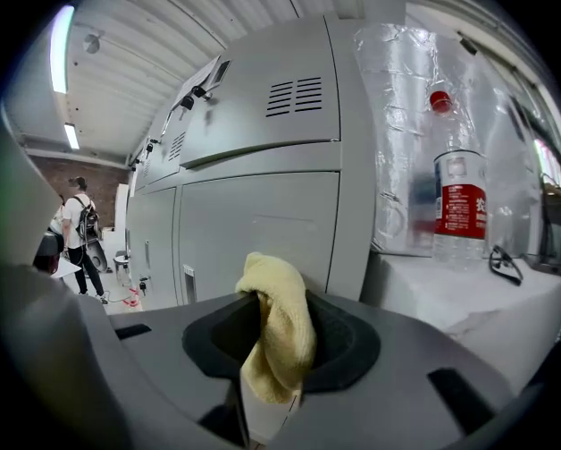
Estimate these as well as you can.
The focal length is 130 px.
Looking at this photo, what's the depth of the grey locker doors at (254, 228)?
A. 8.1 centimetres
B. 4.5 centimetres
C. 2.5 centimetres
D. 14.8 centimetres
D

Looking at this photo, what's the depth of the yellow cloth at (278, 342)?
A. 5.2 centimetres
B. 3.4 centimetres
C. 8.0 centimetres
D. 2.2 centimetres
C

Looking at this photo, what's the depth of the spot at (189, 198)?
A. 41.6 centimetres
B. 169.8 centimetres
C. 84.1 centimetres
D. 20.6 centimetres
D

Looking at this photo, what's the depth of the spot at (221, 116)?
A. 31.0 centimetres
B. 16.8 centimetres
B

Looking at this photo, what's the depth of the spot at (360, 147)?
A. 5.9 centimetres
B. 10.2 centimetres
B

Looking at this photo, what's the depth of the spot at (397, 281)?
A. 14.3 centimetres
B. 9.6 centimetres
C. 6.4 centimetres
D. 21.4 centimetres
B

